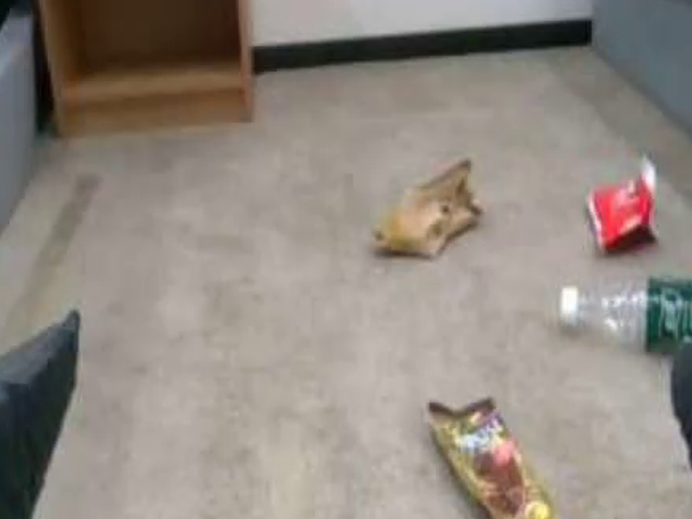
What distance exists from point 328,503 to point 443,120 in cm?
94.5

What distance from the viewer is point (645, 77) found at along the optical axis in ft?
5.319

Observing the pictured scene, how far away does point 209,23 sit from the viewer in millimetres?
1786

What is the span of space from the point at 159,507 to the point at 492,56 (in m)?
1.419

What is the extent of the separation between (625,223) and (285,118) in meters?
0.769

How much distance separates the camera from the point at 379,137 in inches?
59.25

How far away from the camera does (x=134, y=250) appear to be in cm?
115.6

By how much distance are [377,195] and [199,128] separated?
19.05 inches

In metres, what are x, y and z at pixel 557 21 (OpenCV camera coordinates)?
(0.509, -0.426, 1.939)

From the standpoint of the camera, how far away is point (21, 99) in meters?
1.338

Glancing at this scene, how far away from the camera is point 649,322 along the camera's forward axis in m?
0.866

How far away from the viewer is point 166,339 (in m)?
0.948

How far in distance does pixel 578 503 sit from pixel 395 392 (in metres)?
0.222

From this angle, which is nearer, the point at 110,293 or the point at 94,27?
the point at 110,293

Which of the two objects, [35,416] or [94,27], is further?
[94,27]

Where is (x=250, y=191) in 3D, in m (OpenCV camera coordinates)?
(-0.162, -0.084, 1.321)

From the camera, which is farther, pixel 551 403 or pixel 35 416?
pixel 551 403

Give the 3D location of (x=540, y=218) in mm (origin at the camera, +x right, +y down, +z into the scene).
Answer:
(290, -43, 1181)

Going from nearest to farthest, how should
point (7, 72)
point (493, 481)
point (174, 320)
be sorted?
point (493, 481) < point (174, 320) < point (7, 72)

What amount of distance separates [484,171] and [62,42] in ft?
2.885

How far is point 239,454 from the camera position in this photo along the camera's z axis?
770 mm

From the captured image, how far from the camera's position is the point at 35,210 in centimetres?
128.9

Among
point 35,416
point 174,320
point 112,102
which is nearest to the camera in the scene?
point 35,416
